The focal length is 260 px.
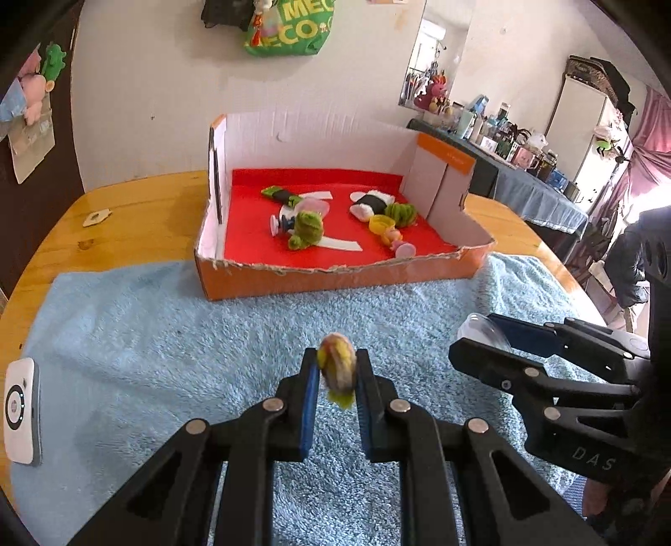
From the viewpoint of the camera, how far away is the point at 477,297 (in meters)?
0.24

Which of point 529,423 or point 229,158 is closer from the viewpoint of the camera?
point 529,423

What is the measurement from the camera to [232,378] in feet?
0.49

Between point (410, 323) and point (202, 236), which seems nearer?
point (202, 236)

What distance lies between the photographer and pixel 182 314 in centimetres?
17.4

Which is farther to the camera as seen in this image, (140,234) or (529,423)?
(140,234)

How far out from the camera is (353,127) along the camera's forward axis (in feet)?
0.99

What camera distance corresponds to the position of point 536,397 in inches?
2.93

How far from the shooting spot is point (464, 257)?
21.5 centimetres

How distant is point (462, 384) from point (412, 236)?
0.600 feet

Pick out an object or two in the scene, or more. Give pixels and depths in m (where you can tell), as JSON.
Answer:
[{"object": "blue towel", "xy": [168, 336], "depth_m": 0.159}, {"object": "wooden table", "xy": [126, 210], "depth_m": 0.265}, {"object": "orange cardboard box", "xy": [336, 279]}]

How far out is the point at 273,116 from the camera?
0.26 meters

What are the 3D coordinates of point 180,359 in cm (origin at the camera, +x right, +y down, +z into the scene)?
(-10.8, 4.7, 15.0)

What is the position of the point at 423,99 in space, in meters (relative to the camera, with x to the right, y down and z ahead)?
(0.464, -1.020, 1.034)

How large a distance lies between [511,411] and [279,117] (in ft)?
1.29

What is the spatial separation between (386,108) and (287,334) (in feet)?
4.39

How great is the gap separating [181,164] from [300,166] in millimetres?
1095

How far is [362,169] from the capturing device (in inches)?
13.78
